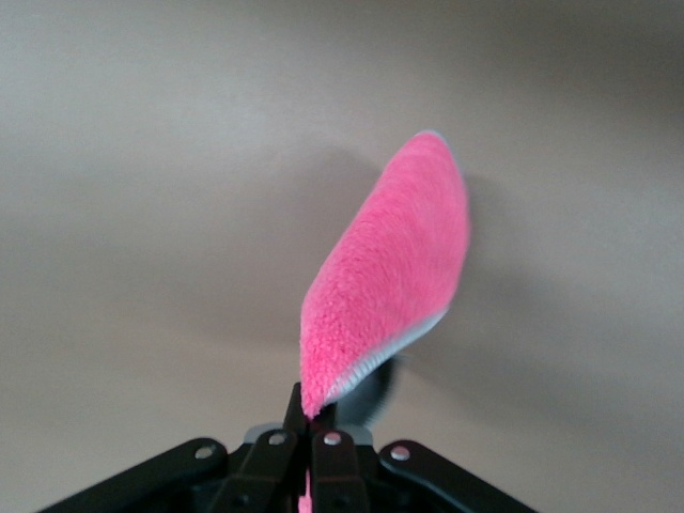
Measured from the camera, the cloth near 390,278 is 18.9 cm away.
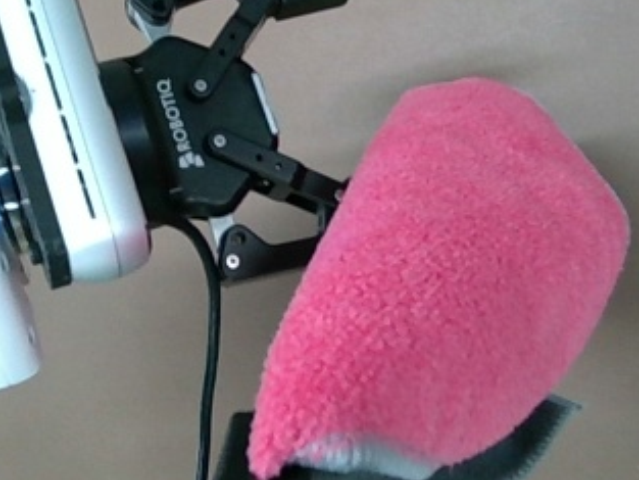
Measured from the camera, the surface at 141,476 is 67.3 cm away.
